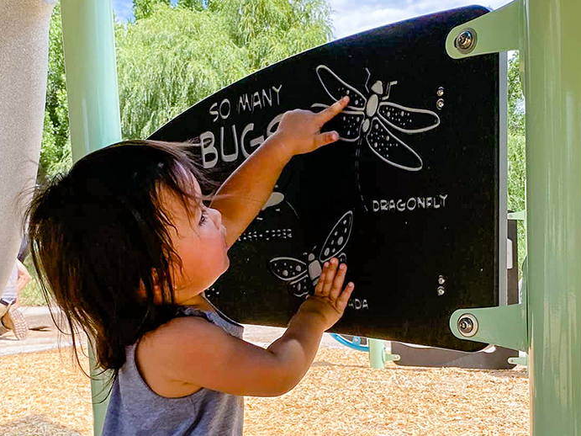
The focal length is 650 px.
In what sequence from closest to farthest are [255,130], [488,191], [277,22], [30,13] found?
[488,191] < [255,130] < [30,13] < [277,22]

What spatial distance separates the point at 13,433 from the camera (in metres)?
3.32

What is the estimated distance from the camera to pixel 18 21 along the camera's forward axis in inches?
52.1

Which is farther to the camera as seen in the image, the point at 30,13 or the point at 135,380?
the point at 30,13

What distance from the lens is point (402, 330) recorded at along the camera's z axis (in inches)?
33.0

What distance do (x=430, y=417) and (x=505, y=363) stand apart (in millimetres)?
825

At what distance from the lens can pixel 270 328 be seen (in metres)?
6.00

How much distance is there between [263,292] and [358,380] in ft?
9.16

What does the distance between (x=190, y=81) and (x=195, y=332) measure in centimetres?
776

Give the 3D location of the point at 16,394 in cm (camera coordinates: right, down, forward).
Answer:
(-169, 109, 403)

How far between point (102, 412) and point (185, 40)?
8299mm

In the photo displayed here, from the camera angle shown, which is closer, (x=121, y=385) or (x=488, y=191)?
(x=488, y=191)

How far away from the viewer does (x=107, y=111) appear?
1.22m

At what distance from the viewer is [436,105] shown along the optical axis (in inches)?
30.2

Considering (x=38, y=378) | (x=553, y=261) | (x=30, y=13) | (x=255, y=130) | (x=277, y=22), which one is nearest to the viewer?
(x=553, y=261)

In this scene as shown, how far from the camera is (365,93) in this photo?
858mm

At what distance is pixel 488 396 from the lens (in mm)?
3345

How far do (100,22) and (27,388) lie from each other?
354 centimetres

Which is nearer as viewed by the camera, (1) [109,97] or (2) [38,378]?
(1) [109,97]

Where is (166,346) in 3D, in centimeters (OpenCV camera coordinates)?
(-15, 16, 81)

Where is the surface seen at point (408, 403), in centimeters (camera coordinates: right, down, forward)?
(60, 94, 325)

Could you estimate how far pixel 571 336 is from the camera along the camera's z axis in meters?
0.53

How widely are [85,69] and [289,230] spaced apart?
1.70 feet
